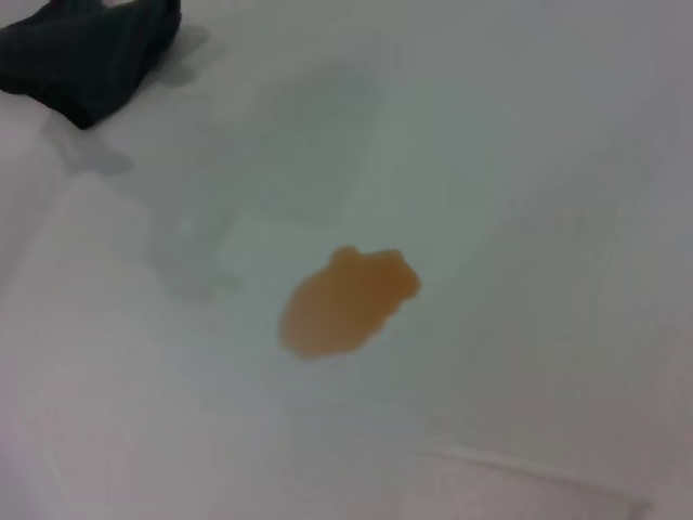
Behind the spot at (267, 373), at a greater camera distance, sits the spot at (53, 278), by 4.6cm.
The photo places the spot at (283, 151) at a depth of 34.0cm.
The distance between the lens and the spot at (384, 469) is 25.1cm.
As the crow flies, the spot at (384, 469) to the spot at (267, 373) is 6.4cm.
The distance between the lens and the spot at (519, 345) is 26.6cm.
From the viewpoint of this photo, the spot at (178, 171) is 34.7cm away.
